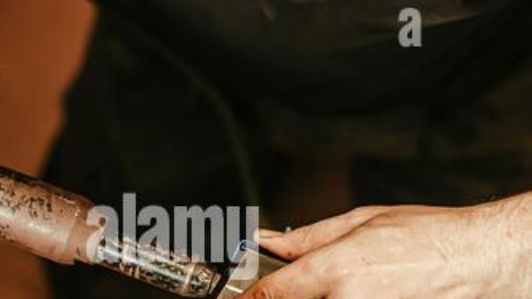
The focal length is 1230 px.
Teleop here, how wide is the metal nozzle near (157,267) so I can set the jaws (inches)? Probably around 0.8 in.
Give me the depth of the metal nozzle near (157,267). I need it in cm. 65.5 cm or so.
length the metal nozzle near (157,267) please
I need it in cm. I'd guess 6.5 cm.
